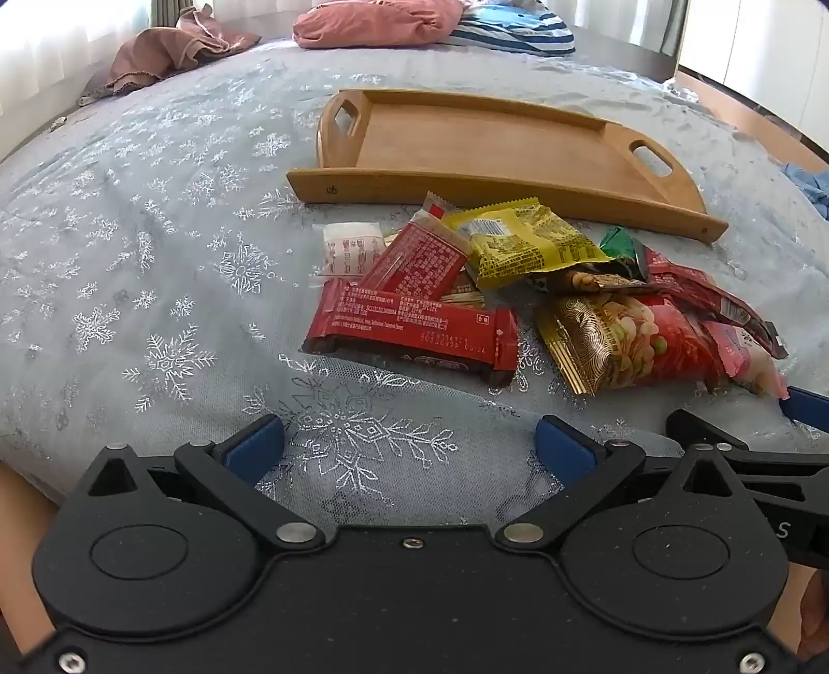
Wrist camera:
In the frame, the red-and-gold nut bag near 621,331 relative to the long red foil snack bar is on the right.
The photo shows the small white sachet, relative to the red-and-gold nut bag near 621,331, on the left.
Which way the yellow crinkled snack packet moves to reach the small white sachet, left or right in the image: left.
